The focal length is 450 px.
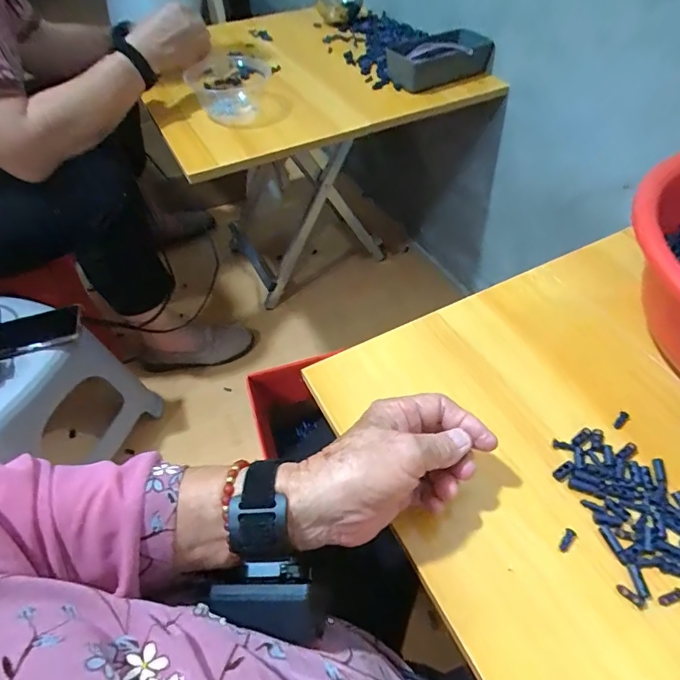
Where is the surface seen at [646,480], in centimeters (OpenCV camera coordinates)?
(23.8, 10.9, 35.0)

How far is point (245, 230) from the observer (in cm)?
139.0

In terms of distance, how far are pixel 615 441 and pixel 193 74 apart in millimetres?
820

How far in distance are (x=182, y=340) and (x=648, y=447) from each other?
2.895ft

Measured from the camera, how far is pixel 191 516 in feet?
0.905

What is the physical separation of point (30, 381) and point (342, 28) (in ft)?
3.088

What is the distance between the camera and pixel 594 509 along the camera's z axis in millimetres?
340

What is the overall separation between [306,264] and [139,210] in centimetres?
51.0

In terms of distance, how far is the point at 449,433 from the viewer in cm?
31.9

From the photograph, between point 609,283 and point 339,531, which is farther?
point 609,283

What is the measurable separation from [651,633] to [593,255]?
0.371 meters

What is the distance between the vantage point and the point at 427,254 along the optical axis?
130.6cm

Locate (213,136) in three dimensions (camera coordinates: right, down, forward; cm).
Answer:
(-22.7, -36.6, 80.9)

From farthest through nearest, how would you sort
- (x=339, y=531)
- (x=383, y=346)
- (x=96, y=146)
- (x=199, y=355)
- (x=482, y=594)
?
(x=199, y=355)
(x=96, y=146)
(x=383, y=346)
(x=482, y=594)
(x=339, y=531)

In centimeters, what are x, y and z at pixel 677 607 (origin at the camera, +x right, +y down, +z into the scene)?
(22.4, 17.8, 30.0)

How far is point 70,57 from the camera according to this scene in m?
0.928

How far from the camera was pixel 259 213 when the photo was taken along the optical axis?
1358 mm

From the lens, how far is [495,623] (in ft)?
1.010

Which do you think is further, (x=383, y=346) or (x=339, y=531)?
(x=383, y=346)

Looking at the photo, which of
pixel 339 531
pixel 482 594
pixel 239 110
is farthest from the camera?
pixel 239 110

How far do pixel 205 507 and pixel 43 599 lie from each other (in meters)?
0.088

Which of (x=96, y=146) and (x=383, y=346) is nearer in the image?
(x=383, y=346)

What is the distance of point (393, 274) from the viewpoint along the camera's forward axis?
129.9 cm
